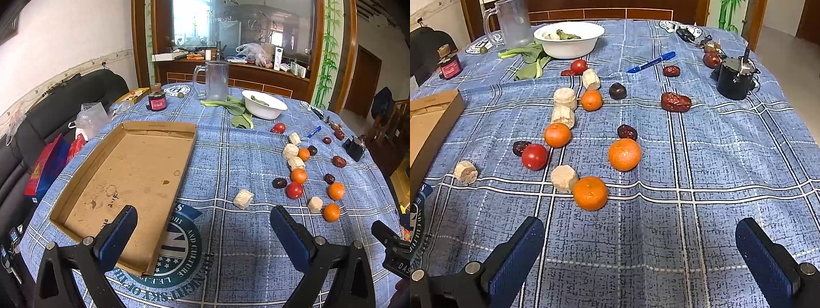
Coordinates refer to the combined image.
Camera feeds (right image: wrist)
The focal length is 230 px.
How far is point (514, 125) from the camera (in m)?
0.30
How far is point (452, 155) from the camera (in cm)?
26.0
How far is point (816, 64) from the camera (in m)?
2.50
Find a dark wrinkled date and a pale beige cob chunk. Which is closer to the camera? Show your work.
Dark wrinkled date: at (520, 148), depth ≈ 25.7 cm
Pale beige cob chunk: at (564, 178), depth ≈ 22.7 cm
Comparison: 22.7 < 25.7
Closer: pale beige cob chunk
